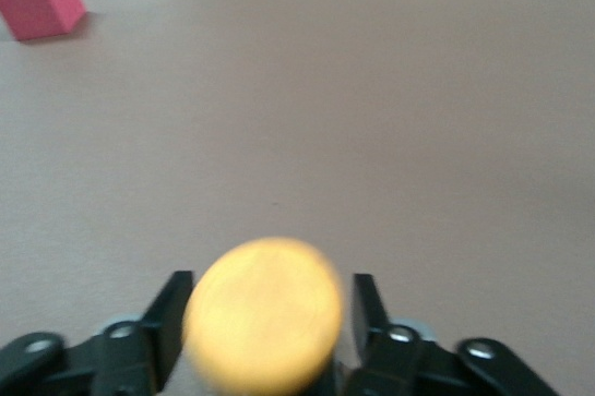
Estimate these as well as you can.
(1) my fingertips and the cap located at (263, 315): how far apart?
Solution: 4.8 cm
